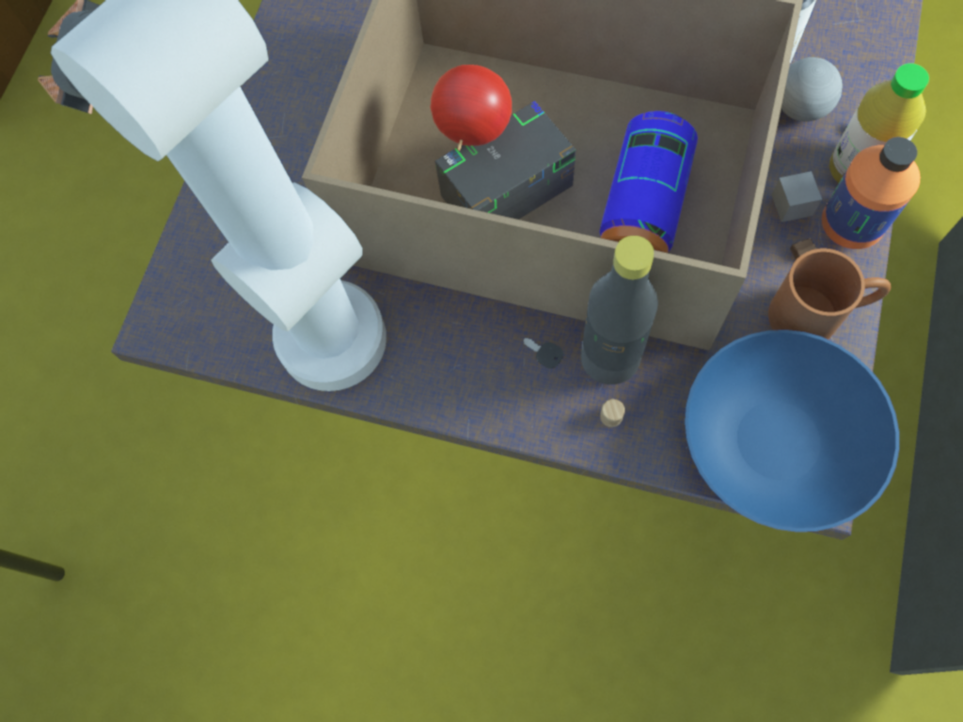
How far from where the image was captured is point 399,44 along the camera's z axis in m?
0.997

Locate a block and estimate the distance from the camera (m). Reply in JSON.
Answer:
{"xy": [797, 196], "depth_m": 0.956}

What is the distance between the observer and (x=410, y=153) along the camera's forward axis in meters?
1.034

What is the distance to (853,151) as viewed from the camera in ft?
3.104

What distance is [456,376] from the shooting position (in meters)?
0.942

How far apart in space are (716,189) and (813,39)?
234 millimetres

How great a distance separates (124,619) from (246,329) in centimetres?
97.1

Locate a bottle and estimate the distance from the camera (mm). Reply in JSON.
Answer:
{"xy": [883, 116], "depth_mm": 888}

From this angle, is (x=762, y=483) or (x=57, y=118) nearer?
(x=762, y=483)

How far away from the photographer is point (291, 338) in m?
0.928

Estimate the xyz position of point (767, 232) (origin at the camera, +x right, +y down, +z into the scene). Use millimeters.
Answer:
(303, -136, 982)

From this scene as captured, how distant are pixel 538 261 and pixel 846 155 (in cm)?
36.1

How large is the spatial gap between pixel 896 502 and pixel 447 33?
1.207 m

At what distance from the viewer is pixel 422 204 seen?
82.0cm

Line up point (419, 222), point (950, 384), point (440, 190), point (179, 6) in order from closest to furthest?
point (179, 6), point (419, 222), point (440, 190), point (950, 384)

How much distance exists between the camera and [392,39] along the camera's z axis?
3.185 feet

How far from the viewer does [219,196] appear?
645mm

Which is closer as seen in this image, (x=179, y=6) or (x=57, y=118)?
(x=179, y=6)

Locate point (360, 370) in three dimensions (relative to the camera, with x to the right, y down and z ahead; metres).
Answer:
(-0.120, 0.010, 0.920)
